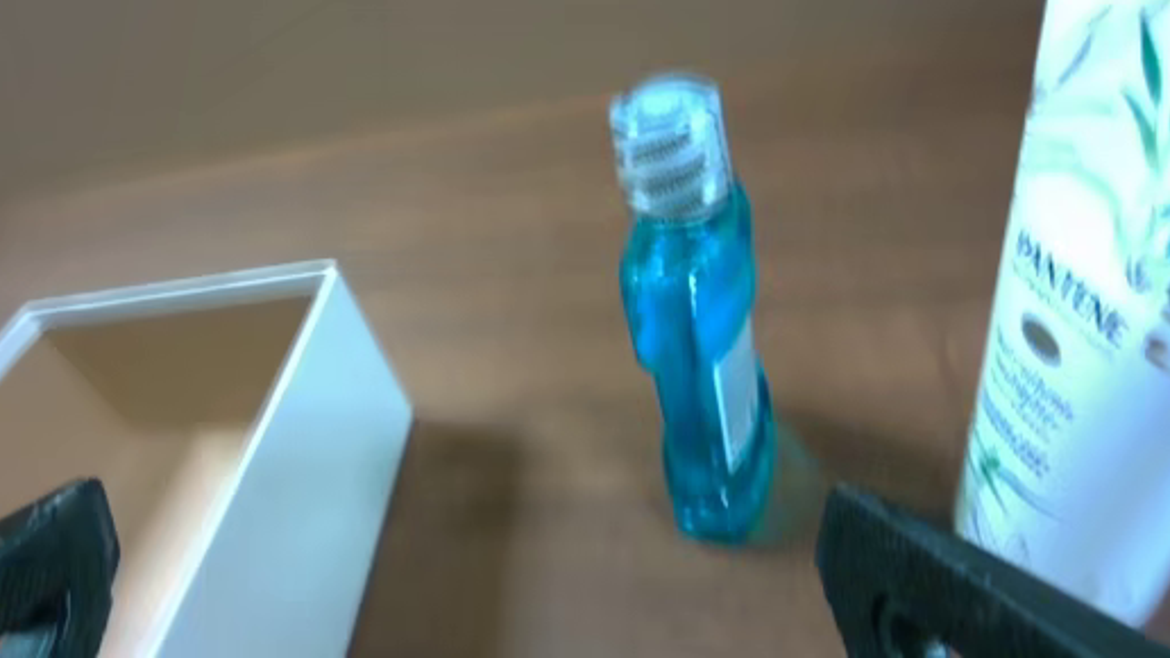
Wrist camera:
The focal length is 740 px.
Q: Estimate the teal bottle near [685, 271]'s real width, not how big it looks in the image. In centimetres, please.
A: 3.9 cm
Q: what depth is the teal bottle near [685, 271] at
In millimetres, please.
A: 211 mm
